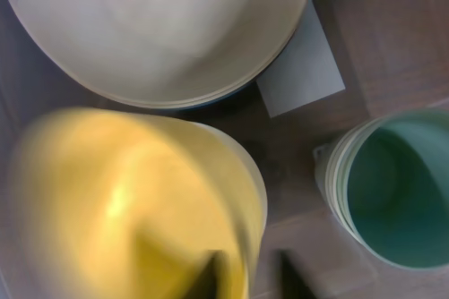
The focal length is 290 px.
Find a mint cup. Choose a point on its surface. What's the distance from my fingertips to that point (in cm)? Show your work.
Where the fingertips would meet: pixel (248, 264), depth ≈ 9.5 cm
Mint cup: pixel (423, 196), depth ≈ 18.7 cm
Ahead = object depth - fingertip depth = 18.7 - 9.5 = 9.2 cm
Right of the fingertips ≈ 11.2 cm
Down from the fingertips ≈ -1.1 cm
Total distance = sqrt(ahead^2 + right^2 + down^2) = sqrt(9.2^2 + 11.2^2 + (-1.1)^2) = 14.5 cm
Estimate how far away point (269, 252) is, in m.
0.270
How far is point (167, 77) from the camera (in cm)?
23.6
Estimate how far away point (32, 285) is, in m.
0.274
